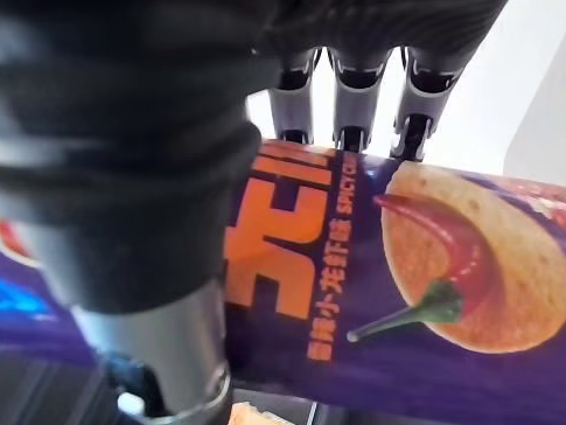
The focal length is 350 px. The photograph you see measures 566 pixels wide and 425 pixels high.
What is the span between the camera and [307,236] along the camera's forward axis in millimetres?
91

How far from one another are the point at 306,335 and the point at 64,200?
0.06m

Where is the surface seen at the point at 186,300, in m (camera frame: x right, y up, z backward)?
(-0.017, -0.016, -0.063)

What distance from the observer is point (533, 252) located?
0.09 metres

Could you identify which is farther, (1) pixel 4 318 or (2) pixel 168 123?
(1) pixel 4 318

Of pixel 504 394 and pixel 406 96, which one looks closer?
pixel 504 394

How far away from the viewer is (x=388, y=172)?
0.328ft

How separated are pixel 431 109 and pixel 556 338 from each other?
7.5cm

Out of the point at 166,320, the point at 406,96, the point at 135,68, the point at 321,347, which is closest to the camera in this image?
the point at 135,68

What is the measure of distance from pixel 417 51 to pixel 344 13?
0.120 feet

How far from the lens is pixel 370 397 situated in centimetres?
8.4

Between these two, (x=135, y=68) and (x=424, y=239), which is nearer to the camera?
(x=135, y=68)

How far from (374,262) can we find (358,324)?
0.052 feet

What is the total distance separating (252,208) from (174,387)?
4.5 cm

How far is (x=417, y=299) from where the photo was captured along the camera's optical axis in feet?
0.28

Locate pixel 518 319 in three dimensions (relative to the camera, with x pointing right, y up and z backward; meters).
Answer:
(0.058, -0.026, -0.083)

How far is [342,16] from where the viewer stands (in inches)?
2.50

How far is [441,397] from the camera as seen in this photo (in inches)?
3.23

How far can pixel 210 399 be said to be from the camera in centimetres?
7.6

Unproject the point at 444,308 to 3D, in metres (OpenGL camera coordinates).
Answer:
(0.040, -0.024, -0.084)

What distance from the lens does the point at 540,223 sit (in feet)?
0.30

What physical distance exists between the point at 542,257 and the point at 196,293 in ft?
0.28

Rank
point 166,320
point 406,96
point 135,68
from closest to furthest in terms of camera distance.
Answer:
point 135,68 < point 166,320 < point 406,96
